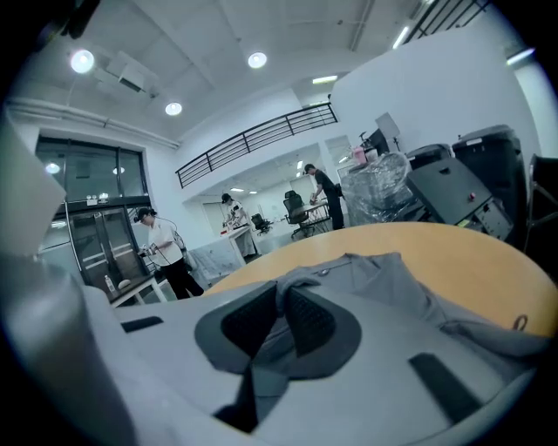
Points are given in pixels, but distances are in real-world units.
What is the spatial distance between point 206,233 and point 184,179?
2.394 metres

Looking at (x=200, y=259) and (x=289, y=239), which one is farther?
(x=289, y=239)

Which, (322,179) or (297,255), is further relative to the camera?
(322,179)

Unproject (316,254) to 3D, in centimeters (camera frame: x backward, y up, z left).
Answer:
(-51.3, -15.3, -14.3)

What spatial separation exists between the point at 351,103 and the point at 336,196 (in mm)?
2493

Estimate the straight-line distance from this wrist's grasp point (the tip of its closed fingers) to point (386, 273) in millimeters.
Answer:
282

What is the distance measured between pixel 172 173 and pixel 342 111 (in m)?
6.172

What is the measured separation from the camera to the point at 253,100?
3742 millimetres

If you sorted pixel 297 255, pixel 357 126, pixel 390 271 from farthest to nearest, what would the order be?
pixel 357 126 → pixel 297 255 → pixel 390 271

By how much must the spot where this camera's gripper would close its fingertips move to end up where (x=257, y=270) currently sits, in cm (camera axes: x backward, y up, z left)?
(-44.0, -18.0, 9.5)

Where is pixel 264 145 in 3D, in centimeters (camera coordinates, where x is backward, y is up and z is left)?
(-384.3, 230.2, 51.9)

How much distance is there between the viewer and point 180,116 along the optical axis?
347.4cm

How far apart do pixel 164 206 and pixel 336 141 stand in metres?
6.037

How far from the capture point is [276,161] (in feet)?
13.985

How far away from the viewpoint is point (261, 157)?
12.624ft

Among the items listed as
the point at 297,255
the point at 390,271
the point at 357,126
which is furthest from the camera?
the point at 357,126

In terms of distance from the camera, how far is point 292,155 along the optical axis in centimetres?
411.8

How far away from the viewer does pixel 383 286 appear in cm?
21.3

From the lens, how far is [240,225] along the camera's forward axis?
300.6cm

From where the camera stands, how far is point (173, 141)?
12.516 feet

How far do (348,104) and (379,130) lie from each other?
1561 millimetres

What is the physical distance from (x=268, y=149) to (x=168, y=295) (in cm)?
471.1

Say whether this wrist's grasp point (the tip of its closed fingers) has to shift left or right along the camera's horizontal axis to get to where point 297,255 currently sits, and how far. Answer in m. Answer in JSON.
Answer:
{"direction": "right", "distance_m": 0.081}

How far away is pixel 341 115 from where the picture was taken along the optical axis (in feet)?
10.104

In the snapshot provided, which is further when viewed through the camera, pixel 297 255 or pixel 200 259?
pixel 200 259

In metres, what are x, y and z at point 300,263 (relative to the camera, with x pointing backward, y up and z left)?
(-0.486, -0.178, -0.075)

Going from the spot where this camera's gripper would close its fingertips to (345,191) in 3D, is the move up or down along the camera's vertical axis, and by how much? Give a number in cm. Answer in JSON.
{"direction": "up", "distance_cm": 33.1}
